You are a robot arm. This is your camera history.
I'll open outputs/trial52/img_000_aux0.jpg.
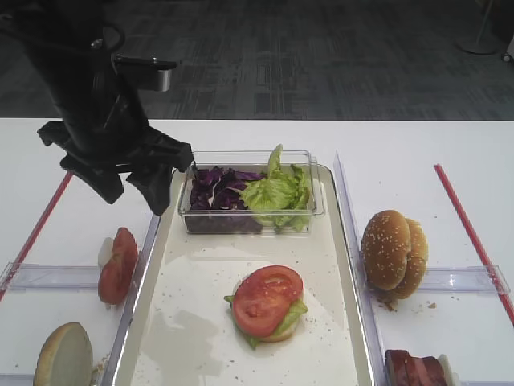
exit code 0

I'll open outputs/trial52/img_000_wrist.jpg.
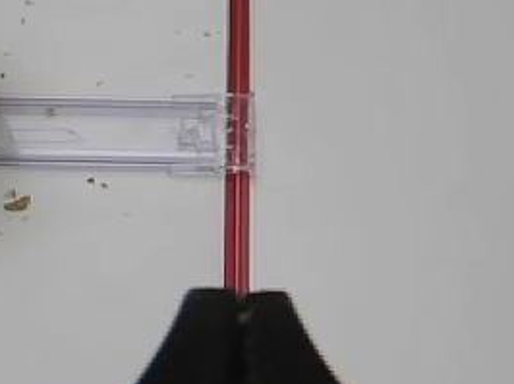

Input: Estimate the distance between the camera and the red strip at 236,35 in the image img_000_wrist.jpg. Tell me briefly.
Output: Roughly 39 centimeters.
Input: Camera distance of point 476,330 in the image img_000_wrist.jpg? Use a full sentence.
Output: The camera is 32 centimeters from point 476,330 in the image img_000_wrist.jpg.
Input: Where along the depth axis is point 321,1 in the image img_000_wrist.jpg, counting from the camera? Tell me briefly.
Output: 40 centimeters, roughly.
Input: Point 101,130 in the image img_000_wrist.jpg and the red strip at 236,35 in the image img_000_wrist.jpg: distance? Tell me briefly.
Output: They're about 7 centimeters apart.
